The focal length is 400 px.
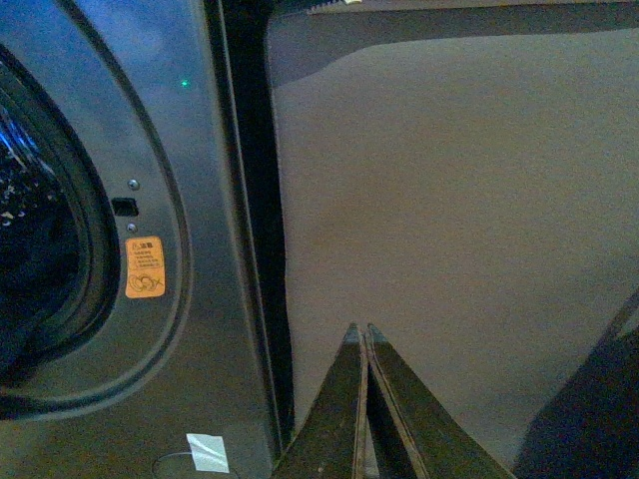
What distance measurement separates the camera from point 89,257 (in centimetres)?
34.6

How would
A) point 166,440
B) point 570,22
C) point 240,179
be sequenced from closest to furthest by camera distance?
point 570,22
point 240,179
point 166,440

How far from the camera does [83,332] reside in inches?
15.53

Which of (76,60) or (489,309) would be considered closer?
(76,60)

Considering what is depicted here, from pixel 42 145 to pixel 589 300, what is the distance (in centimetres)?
46.4

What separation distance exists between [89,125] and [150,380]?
10.31 inches

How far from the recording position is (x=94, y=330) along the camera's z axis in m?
0.390

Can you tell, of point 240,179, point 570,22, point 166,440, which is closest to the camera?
point 570,22

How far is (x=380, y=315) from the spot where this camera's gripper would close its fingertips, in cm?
28.2

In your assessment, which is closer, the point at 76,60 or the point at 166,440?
the point at 76,60

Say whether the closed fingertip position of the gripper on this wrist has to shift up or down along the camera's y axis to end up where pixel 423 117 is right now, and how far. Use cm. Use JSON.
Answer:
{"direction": "up", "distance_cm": 11.0}

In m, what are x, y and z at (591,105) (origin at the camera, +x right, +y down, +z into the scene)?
(0.180, -0.092, 0.261)

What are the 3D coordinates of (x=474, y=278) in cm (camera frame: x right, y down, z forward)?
(13.3, 3.0, 34.1)

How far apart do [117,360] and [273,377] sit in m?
0.161

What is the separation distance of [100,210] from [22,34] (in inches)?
5.06

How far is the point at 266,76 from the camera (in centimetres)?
27.8

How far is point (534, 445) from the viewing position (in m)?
0.463

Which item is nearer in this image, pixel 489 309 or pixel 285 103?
pixel 285 103

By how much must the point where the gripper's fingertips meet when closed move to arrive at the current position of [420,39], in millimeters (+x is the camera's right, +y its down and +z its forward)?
(55, -151, 148)

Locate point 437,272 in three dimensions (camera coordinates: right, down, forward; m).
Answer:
(0.101, 0.025, 0.340)

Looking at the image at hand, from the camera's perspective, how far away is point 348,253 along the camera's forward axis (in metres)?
0.340

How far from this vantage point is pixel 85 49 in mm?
250

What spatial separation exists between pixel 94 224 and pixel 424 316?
0.982ft

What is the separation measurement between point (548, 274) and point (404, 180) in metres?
0.154

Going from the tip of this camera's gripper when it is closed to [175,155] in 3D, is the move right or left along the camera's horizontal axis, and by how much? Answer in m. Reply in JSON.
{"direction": "left", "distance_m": 0.112}

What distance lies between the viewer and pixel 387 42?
0.823 ft

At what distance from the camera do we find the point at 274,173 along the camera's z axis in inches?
13.16
